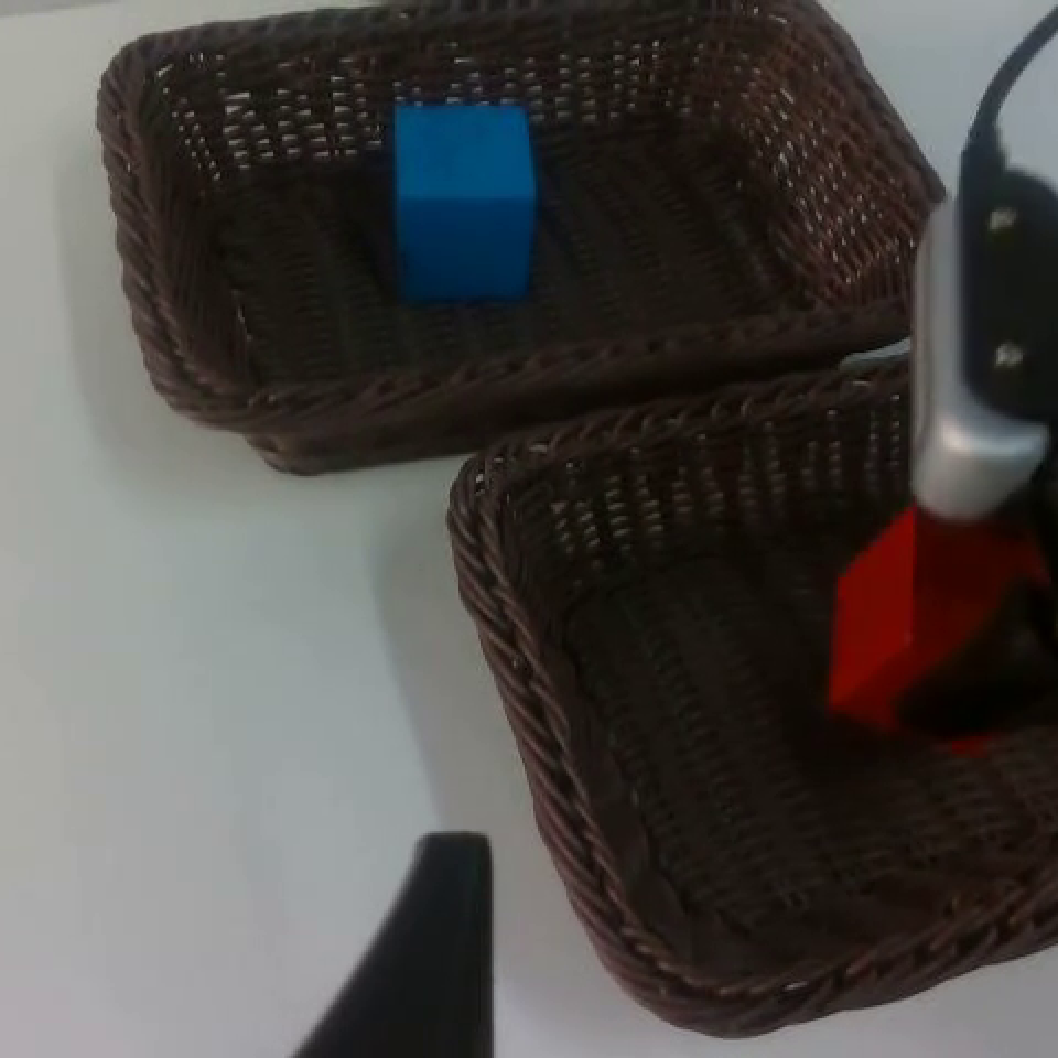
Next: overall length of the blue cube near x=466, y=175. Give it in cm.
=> 6.9 centimeters
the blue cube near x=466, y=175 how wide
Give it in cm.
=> 4.9 centimeters
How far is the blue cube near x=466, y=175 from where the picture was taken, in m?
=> 0.482 meters
